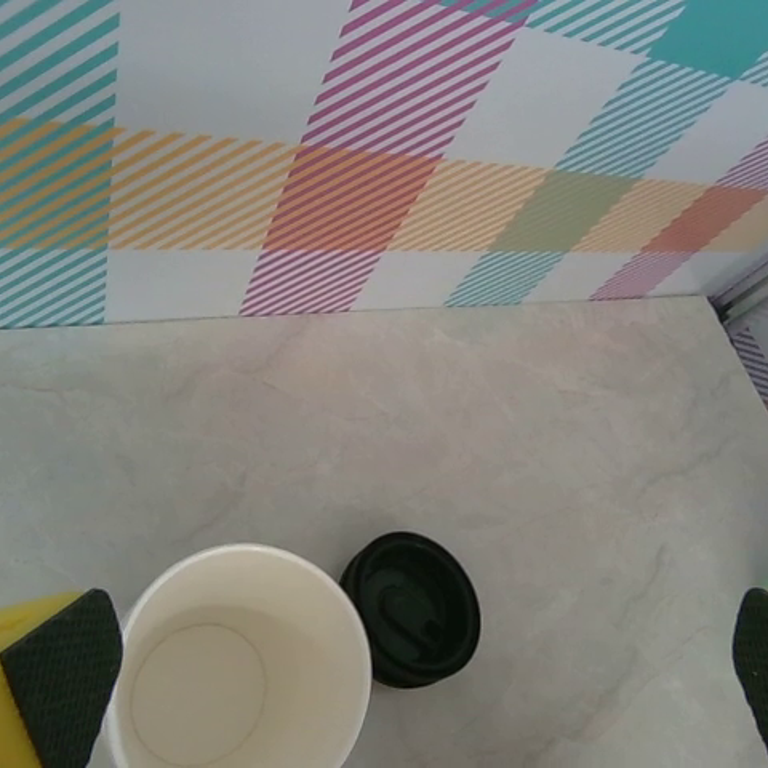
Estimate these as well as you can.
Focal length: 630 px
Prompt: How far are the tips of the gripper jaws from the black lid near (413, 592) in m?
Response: It measures 0.318 metres.

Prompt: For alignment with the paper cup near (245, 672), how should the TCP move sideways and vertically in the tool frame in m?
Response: The move is 0.086 metres to the left and 0.188 metres down.

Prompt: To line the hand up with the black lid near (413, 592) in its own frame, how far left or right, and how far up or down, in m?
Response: To line the gripper up with the black lid near (413, 592) in its own frame, it should move 0.004 metres to the left and 0.218 metres down.

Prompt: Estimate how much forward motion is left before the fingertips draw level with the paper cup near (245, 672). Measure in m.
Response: About 0.145 metres along the axis.

